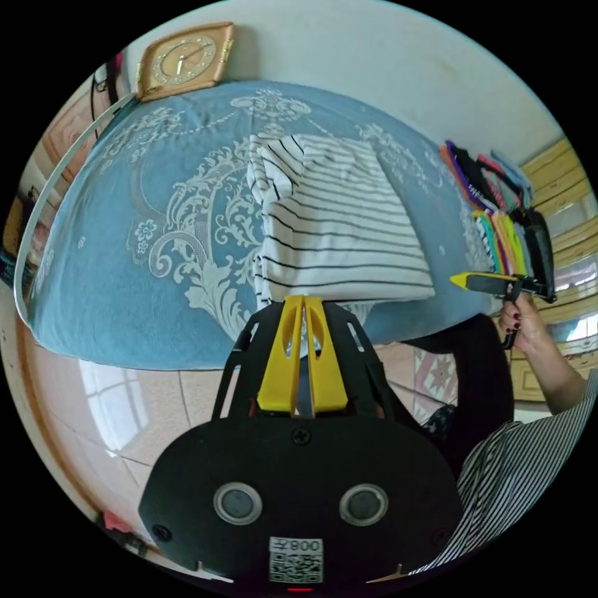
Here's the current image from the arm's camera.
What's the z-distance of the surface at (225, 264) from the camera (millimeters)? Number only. 280
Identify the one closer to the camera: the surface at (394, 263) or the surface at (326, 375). surface at (326, 375)
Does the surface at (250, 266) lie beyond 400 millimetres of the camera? No.
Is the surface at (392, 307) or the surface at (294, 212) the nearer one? surface at (294, 212)
